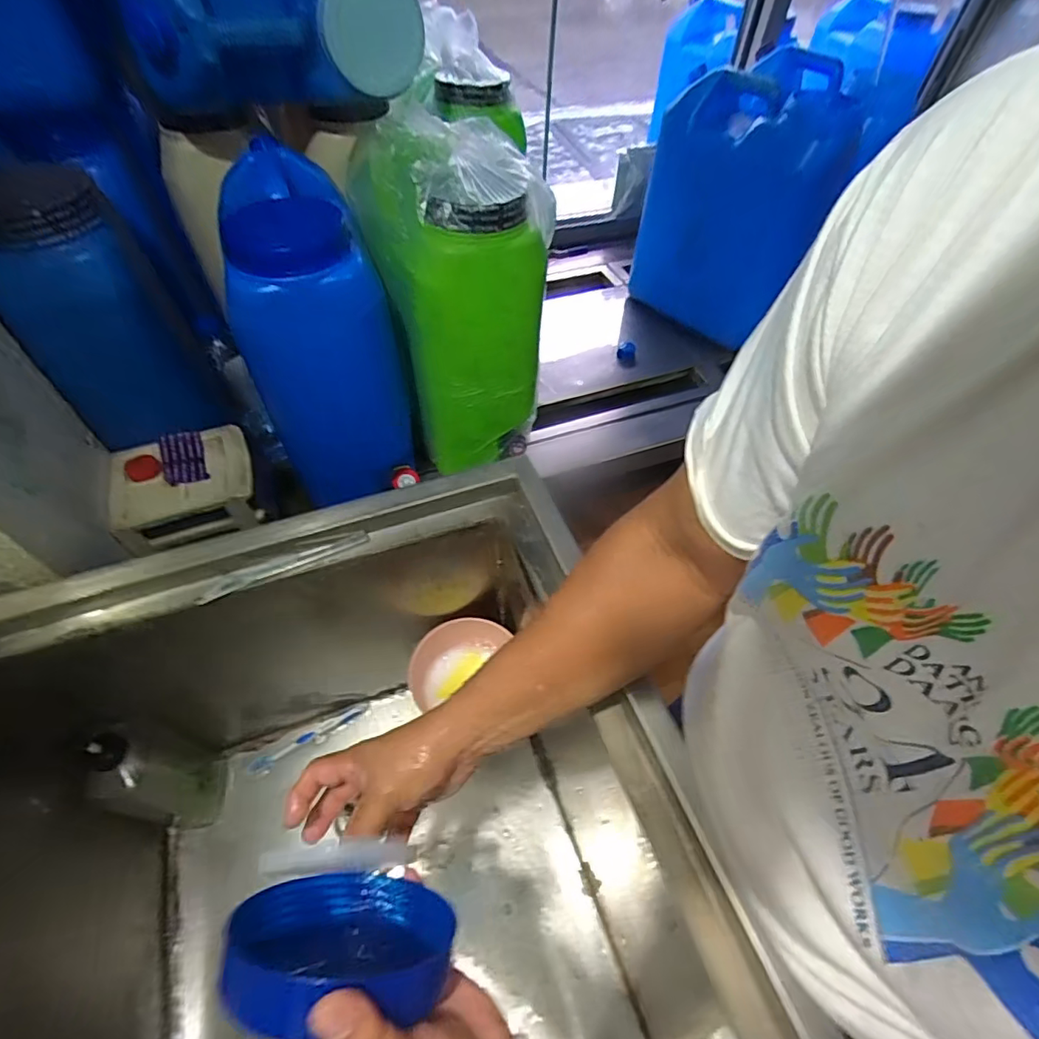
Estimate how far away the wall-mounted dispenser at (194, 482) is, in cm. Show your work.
Endpoints: (107, 508), (253, 470)
Real size ≈ 20.2 cm
Size in pixels = √((253 − 107)² + (508 − 470)²) = 151 px
Focal length ≈ 530 px
Distance = focal length × real size ÷ size in pixels = 530 × 20.2 ÷ 151 = 70.9 cm
